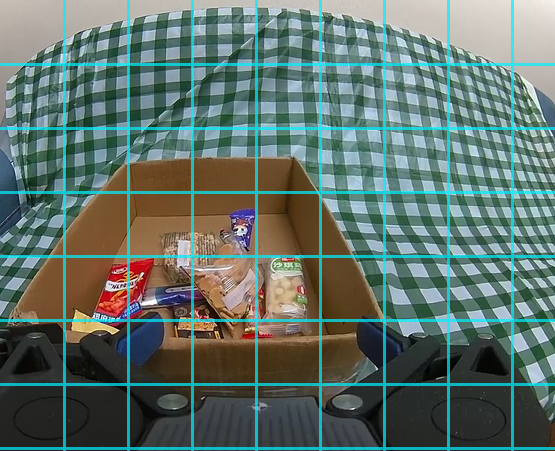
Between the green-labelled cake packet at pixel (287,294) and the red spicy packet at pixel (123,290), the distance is 19.5 centimeters.
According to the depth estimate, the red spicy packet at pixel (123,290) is 31.4 centimeters from the camera.
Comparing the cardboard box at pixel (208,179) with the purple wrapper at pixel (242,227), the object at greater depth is the cardboard box.
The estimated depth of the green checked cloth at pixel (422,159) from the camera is 64.3 centimeters.
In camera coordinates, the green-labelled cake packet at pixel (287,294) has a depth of 30.7 centimeters.
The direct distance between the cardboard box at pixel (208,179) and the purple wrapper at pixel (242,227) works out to 11.8 centimeters.
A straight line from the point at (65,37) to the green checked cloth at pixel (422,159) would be 110.1 centimeters long.
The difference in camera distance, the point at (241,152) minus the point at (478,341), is 53.4 centimeters.
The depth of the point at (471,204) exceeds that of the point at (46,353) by 55.3 centimeters.
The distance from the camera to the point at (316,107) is 64.2 centimeters.
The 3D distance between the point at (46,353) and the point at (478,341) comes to 13.5 centimeters.
